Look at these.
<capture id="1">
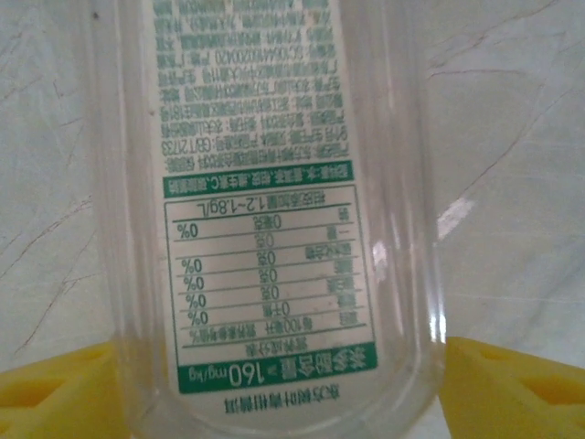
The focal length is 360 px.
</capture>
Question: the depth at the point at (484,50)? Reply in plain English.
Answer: Around 109 mm.

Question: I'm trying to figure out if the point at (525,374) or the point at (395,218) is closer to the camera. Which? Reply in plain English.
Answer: The point at (525,374) is nearer the lens.

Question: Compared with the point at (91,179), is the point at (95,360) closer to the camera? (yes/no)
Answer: Yes.

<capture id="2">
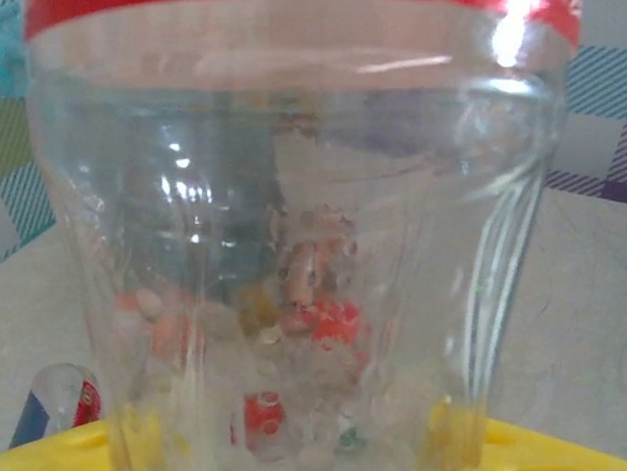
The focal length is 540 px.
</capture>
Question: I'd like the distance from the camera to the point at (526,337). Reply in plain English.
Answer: Approximately 520 mm.

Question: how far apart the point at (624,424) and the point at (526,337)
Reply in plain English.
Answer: Roughly 107 mm.

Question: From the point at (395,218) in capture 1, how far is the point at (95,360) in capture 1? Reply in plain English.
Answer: Around 87 mm, point to point.

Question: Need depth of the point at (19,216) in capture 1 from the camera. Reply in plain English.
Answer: The point at (19,216) in capture 1 sits about 102 mm away.

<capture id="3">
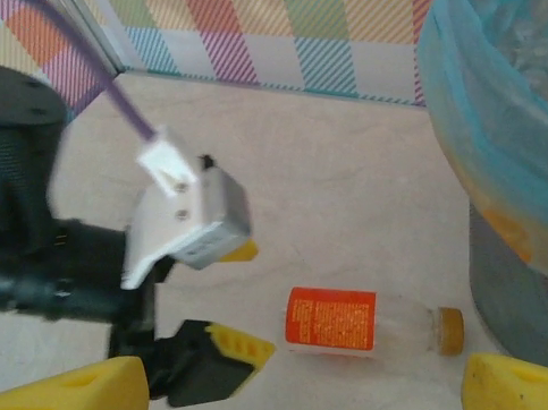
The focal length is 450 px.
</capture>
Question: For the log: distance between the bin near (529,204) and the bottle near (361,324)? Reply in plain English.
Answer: ~211 mm

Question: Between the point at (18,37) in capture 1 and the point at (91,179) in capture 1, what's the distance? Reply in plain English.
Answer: approx 44 mm

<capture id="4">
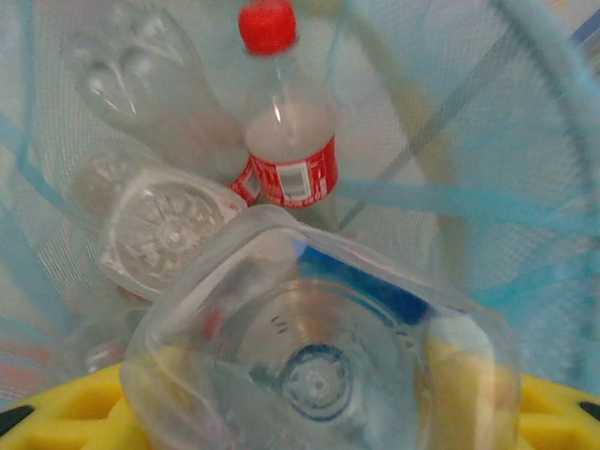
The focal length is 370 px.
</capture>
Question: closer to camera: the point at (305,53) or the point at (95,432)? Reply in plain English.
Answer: The point at (95,432) is the nearer one.

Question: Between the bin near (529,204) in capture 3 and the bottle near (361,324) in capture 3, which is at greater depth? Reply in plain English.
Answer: The bottle, I'd say.

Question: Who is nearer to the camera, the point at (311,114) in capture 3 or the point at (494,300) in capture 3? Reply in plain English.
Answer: The point at (494,300) in capture 3, it seems.

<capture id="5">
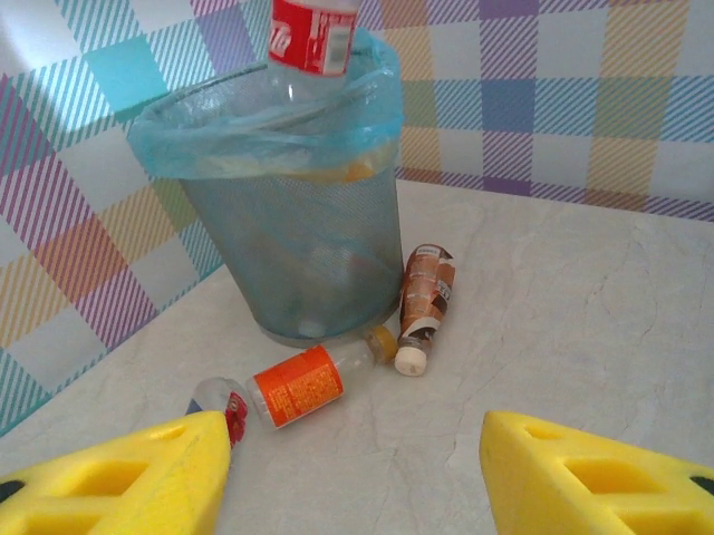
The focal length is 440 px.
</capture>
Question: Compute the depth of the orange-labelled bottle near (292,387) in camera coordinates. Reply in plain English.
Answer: Approximately 421 mm.

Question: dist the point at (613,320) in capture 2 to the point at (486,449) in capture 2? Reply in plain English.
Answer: Roughly 533 mm.

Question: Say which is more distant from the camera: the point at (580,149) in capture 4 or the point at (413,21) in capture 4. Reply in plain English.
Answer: Looks like the point at (413,21) in capture 4.

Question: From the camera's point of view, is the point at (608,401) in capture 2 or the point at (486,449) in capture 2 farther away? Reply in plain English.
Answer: It's the point at (608,401) in capture 2.

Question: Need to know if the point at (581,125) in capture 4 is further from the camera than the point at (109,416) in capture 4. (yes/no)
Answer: Yes.

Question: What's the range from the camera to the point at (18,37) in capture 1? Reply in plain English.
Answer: It's roughly 99 mm from the lens.

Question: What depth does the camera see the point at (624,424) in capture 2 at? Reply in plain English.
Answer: 445 mm.

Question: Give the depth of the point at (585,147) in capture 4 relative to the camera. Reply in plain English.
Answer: Depth: 145 mm.

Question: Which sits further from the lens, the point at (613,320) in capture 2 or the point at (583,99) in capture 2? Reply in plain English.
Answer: Looks like the point at (583,99) in capture 2.

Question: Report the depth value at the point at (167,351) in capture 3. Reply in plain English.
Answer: 252 mm, roughly.

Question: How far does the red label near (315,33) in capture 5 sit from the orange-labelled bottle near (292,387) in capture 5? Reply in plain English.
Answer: Just about 305 mm.

